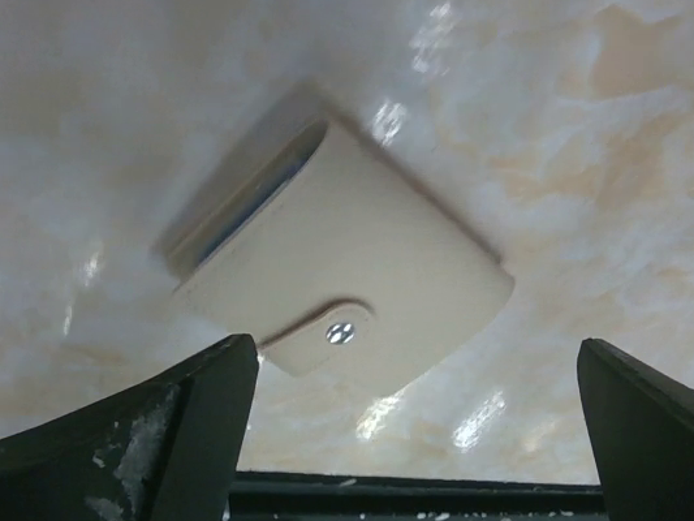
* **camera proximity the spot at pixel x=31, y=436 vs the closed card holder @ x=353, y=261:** spot at pixel x=31, y=436
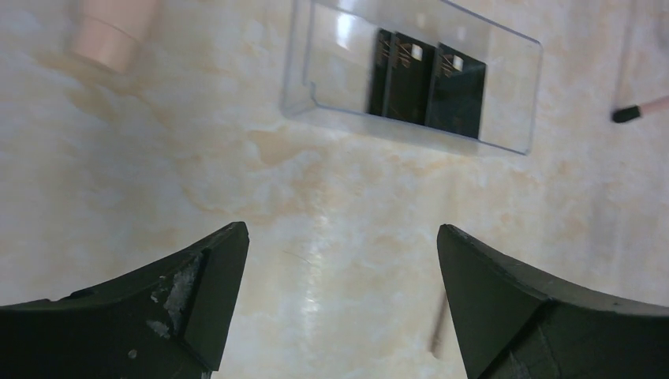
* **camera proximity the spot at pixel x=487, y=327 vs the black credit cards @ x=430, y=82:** spot at pixel x=487, y=327
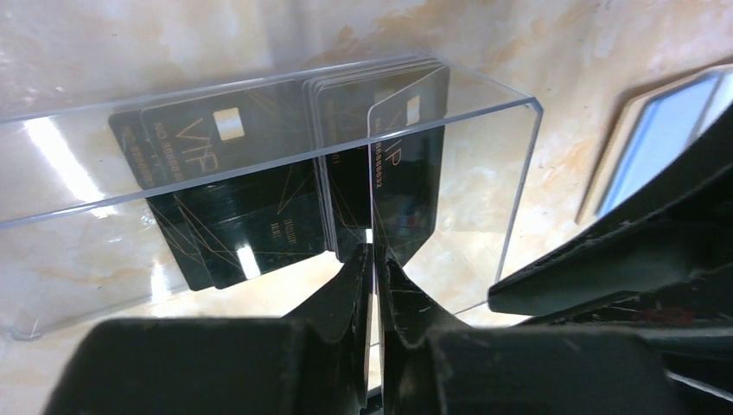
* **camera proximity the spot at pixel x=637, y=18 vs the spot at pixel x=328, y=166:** spot at pixel x=328, y=166
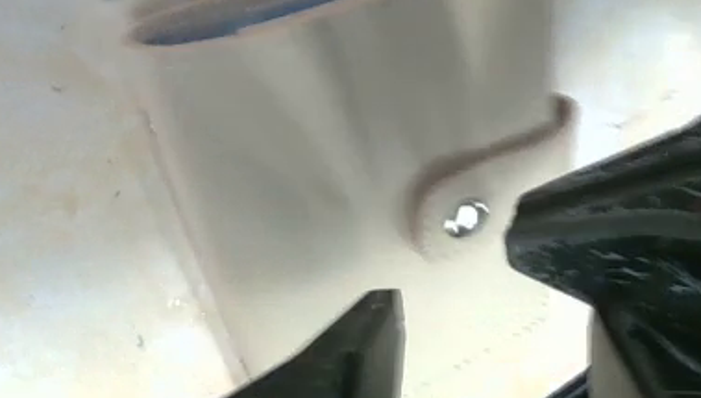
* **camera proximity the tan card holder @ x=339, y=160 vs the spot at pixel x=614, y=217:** spot at pixel x=614, y=217
